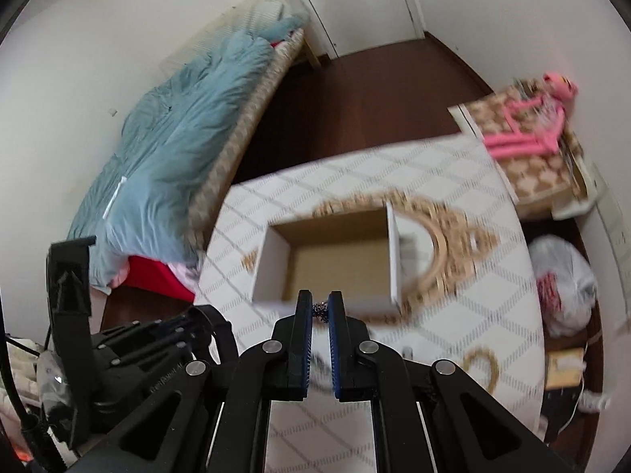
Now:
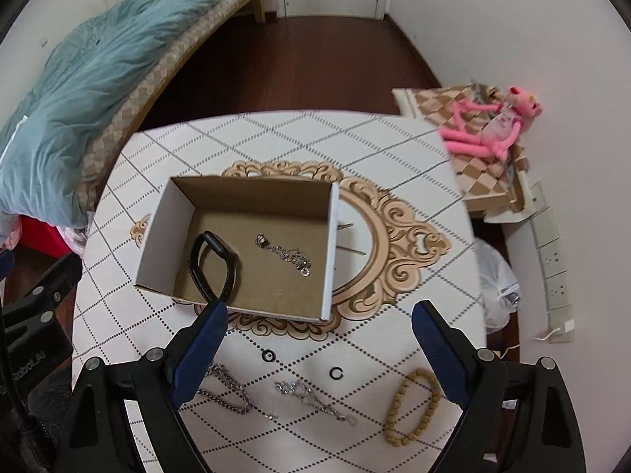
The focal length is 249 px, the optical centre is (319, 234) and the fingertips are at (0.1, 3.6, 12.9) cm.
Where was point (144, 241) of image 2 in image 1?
[256, 268]
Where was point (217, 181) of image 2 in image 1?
[307, 223]
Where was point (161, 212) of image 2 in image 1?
[266, 247]
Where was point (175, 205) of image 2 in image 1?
[275, 244]
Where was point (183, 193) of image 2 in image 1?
[281, 235]
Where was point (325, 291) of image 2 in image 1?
[392, 285]
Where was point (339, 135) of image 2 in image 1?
[400, 165]
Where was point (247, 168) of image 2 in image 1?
[332, 206]
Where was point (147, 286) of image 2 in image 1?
[261, 304]
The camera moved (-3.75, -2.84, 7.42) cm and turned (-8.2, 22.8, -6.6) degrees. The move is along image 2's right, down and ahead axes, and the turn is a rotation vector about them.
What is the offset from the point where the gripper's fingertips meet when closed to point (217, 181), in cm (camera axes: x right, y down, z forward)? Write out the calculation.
Same point in image 1: (307, 223)
Lens distortion: too large to triangulate
Estimated depth ≈ 23.2 cm
Right of the camera ≈ -10.3 cm
Down from the camera ≈ -5.3 cm
Offset = (right, down, depth) − fingertips = (-10.3, -5.3, 23.2) − (0.1, 3.6, 12.9) = (-10.4, -8.9, 10.3) cm
Between the fingers? no
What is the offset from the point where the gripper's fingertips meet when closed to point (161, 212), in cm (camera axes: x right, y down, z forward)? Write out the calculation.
Same point in image 1: (266, 247)
Lens distortion: too large to triangulate
Estimated depth ≈ 21.5 cm
Right of the camera ≈ -16.0 cm
Down from the camera ≈ -2.2 cm
Offset = (right, down, depth) − fingertips = (-16.0, -2.2, 21.5) − (0.1, 3.6, 12.9) = (-16.1, -5.8, 8.6) cm
Between the fingers? no
